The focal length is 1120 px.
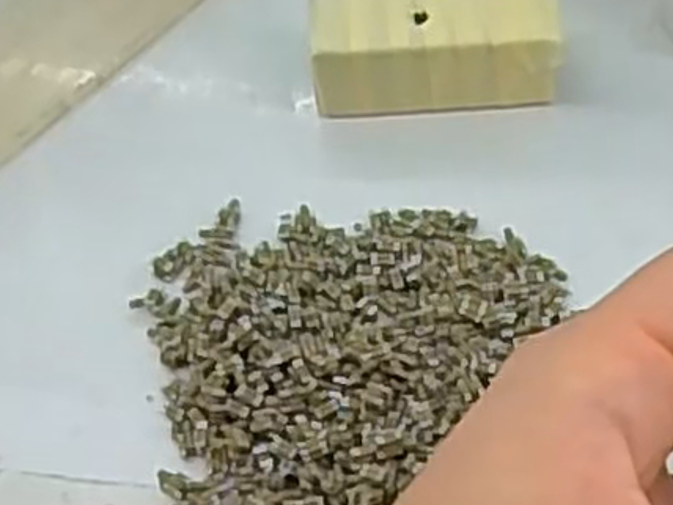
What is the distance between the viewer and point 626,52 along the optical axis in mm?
309

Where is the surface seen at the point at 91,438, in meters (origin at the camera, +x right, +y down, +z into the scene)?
(-0.056, 0.043, 0.266)

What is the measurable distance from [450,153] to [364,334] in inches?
2.51

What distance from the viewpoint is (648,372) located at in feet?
0.49

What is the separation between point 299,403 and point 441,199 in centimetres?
7.1

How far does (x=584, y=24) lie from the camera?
0.31 meters

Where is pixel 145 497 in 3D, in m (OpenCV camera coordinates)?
(-0.042, 0.055, 0.257)

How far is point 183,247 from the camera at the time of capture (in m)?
0.29

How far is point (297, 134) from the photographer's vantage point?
0.31m

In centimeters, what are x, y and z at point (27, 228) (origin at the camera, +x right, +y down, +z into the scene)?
(-7.8, -0.6, 29.9)

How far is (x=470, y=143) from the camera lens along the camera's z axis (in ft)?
1.00

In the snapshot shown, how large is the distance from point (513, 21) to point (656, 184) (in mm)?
58

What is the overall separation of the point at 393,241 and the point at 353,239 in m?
0.01

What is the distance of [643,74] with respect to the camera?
1.001ft

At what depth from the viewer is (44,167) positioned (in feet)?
1.01

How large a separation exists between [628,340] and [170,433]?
0.456 ft

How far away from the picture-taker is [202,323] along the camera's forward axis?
0.27 meters

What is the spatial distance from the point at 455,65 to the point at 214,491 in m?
0.12
